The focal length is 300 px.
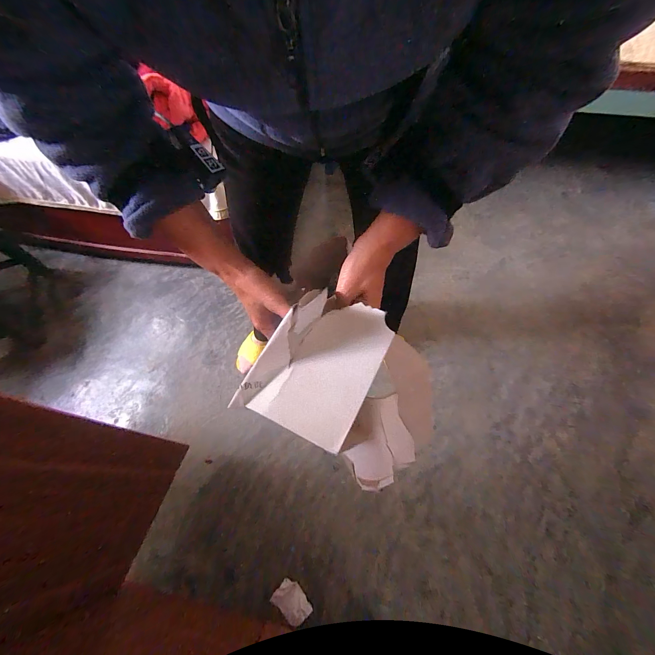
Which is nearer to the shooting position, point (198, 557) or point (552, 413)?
point (198, 557)

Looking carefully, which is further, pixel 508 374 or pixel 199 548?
pixel 508 374

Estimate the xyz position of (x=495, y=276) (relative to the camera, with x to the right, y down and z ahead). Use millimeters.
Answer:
(655, -199, 1160)

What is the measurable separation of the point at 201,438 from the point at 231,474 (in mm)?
139

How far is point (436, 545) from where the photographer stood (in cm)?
77.1

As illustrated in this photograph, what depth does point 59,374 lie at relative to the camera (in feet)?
3.238

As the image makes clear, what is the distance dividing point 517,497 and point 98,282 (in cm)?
158.0

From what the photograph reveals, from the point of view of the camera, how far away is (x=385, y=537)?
789 millimetres

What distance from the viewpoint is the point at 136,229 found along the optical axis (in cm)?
31.7

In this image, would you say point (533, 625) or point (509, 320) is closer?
point (533, 625)

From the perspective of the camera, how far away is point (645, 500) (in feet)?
2.668

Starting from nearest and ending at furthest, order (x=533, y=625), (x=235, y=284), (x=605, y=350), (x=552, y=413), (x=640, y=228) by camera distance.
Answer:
(x=235, y=284), (x=533, y=625), (x=552, y=413), (x=605, y=350), (x=640, y=228)

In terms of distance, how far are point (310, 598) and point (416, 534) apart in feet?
1.005

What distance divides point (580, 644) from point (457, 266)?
109.4 cm

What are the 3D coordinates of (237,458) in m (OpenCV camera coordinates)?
(-0.265, 0.387, 0.880)

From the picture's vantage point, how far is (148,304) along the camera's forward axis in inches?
43.89

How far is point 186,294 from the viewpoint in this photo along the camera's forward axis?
44.54 inches

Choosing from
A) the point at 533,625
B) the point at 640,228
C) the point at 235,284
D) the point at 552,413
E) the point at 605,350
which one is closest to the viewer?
the point at 235,284

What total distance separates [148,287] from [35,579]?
90.9cm

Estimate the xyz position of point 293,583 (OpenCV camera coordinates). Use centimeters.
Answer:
(-8.4, 63.2, 73.3)

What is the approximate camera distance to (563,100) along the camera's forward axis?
231 millimetres

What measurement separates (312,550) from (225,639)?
254 mm

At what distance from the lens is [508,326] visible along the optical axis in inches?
42.07
